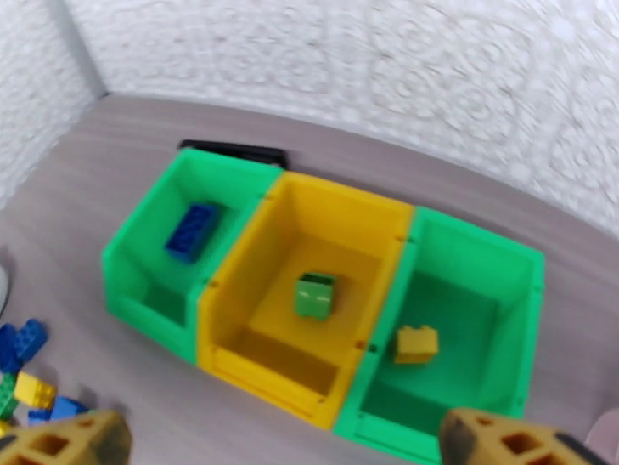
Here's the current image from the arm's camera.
After a pan to centre the blue brick seen at [195, 229] that stops halfway, on which side of centre does the blue brick seen at [195, 229] remain, left or right? Left
If I nudge the green lego seen at [313, 287] closer to the blue brick seen at [195, 229], which way does it travel in the photo, left or right? Left
